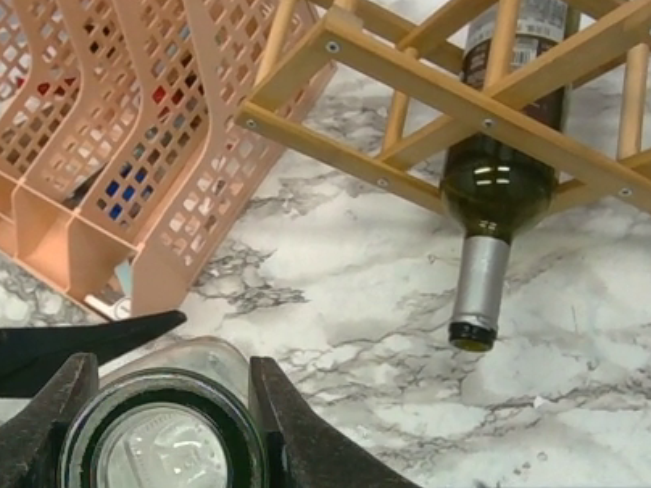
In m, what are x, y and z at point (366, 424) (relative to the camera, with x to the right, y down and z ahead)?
(0.029, 0.135, 0.526)

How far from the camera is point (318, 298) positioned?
0.58 metres

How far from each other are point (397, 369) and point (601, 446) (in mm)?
142

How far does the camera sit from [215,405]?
11.4cm

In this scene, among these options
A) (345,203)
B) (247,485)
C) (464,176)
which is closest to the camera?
(247,485)

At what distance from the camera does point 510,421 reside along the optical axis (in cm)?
50.3

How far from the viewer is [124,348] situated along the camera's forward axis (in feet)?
0.86

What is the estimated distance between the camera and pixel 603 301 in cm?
52.5

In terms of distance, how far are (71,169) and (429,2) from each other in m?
0.37

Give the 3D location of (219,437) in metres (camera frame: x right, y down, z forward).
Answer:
(-0.017, 0.032, 0.112)

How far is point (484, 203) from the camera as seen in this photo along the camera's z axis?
18.72 inches

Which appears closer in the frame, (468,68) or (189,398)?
(189,398)

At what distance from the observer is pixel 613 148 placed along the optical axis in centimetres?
57.3

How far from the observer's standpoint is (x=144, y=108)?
1.953ft

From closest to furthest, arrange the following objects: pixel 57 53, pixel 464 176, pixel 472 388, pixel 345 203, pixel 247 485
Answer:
1. pixel 247 485
2. pixel 464 176
3. pixel 472 388
4. pixel 345 203
5. pixel 57 53

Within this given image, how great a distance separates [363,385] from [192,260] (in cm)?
18.3

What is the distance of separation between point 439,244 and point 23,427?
0.50 meters

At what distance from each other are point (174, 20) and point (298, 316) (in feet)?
0.88

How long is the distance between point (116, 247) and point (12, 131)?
0.18 meters

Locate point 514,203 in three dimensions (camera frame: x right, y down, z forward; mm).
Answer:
(117, -25, 472)

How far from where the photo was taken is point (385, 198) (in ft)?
1.99

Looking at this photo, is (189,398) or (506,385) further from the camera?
(506,385)
